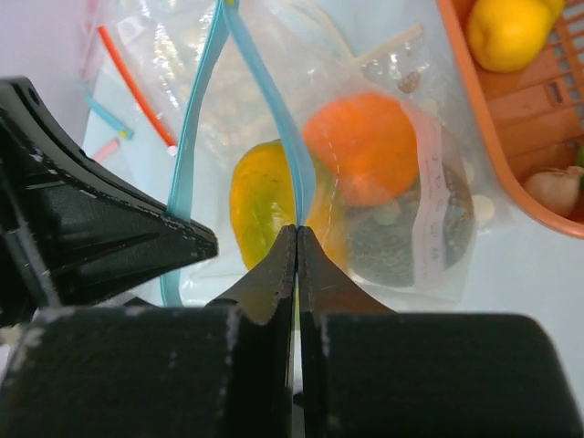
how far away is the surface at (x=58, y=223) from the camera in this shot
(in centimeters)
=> 15.5 cm.
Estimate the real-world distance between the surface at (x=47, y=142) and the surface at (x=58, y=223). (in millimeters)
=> 34 mm.
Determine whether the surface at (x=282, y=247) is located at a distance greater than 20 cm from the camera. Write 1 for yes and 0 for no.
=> 0
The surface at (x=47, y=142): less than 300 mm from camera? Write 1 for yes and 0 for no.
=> 1
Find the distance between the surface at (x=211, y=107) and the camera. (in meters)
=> 0.487 m.
